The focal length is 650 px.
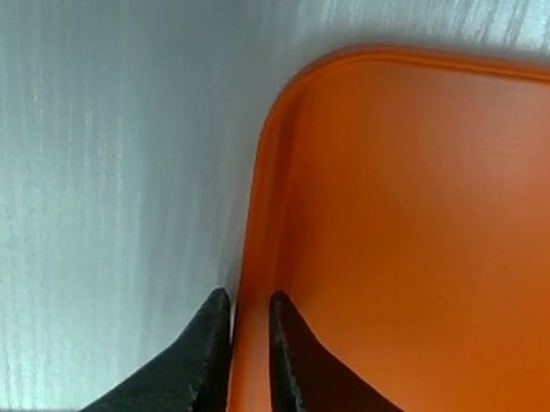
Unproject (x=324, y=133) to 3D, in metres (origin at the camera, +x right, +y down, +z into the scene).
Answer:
(0.010, -0.014, 0.132)

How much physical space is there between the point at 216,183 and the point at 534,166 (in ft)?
0.214

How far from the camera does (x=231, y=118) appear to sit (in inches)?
5.24

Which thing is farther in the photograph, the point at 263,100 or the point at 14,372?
the point at 14,372

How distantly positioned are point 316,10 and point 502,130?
4.4 centimetres

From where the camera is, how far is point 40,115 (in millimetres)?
135

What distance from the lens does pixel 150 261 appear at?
0.148 m

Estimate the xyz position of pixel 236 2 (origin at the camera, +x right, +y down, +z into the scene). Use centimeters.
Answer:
(-0.7, -3.8, 12.4)

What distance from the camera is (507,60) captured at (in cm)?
12.5

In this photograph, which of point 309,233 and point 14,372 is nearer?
point 309,233

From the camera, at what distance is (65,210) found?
14.3 cm

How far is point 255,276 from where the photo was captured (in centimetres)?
14.7

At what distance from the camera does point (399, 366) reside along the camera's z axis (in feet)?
0.507

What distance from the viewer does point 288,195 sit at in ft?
0.453

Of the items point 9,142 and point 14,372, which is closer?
point 9,142

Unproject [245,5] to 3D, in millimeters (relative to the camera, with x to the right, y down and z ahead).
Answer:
(-6, -38, 124)

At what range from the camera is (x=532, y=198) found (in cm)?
13.5

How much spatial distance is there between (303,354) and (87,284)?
6.8cm

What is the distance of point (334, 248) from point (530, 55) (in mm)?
55

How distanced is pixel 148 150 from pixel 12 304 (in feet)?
0.178

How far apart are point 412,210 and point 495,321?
0.035m
